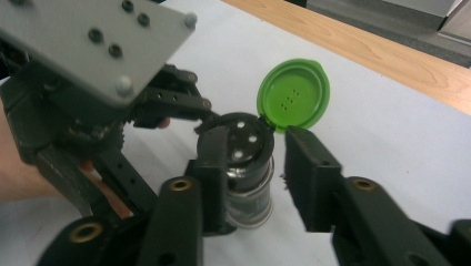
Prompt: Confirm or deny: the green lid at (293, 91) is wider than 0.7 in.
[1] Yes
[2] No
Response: 1

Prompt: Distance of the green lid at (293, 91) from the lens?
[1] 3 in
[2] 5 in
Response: 2

